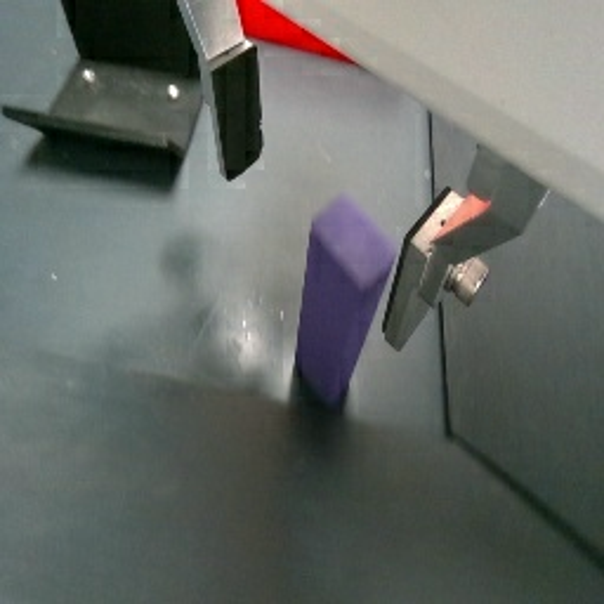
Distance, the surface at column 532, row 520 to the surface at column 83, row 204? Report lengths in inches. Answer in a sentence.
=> The Euclidean distance from the surface at column 532, row 520 to the surface at column 83, row 204 measures 12.4 in.
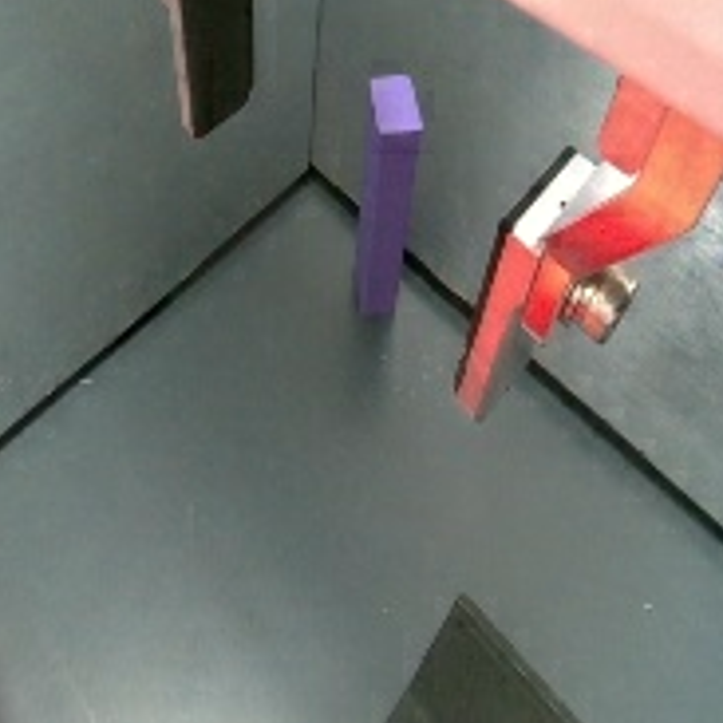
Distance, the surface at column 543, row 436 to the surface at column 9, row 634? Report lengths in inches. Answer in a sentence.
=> The Euclidean distance from the surface at column 543, row 436 to the surface at column 9, row 634 measures 10.7 in.
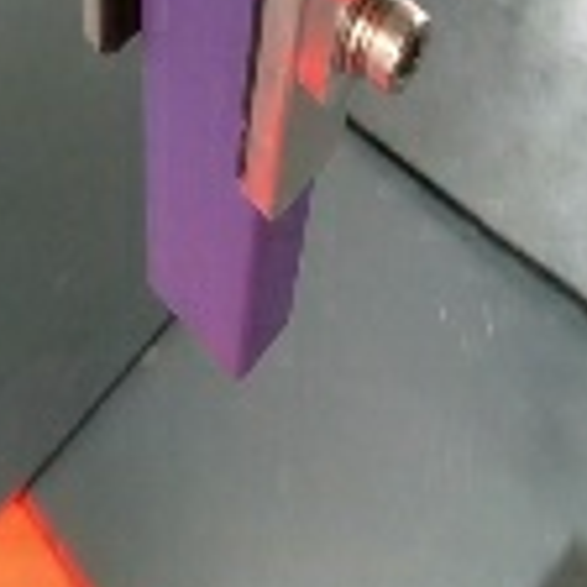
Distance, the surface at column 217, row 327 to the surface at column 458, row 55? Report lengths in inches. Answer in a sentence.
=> The Euclidean distance from the surface at column 217, row 327 to the surface at column 458, row 55 measures 13.5 in.
